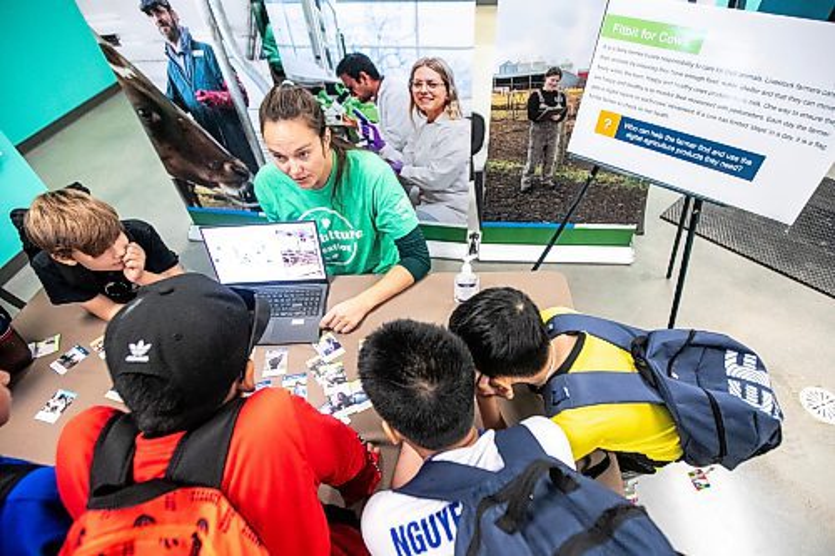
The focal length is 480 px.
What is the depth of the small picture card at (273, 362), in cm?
138.2
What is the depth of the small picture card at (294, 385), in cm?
132.2
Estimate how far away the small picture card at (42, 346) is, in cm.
150.0
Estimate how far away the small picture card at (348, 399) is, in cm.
127.1
